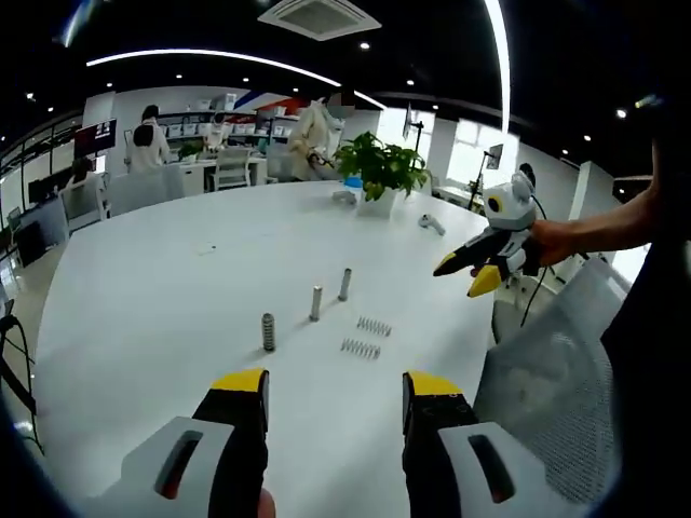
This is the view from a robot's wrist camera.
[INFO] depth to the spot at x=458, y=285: 503 millimetres
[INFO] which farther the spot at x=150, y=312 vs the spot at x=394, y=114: The spot at x=394, y=114
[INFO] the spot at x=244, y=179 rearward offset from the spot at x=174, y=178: 1897 millimetres
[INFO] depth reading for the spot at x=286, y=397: 220 millimetres
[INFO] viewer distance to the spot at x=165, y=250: 435 millimetres
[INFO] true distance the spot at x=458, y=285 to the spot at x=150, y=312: 640 millimetres
